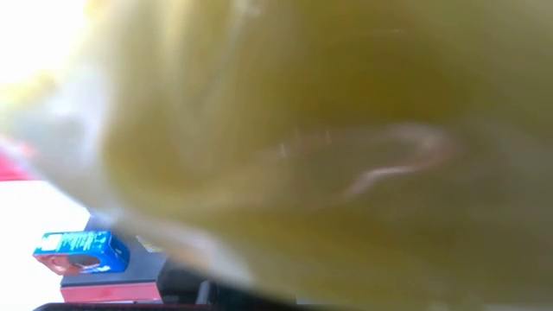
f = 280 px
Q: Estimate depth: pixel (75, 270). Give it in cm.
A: From the viewpoint of this photo, pixel (75, 270) is 56.8 cm away.
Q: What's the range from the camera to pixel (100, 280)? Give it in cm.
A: The distance between the lens and pixel (100, 280) is 56.4 cm.
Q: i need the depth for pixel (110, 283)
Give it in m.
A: Relative to the camera, pixel (110, 283) sits at a depth of 0.560 m.
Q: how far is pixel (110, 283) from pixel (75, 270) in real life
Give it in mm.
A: The Euclidean distance from pixel (75, 270) to pixel (110, 283) measures 79 mm.
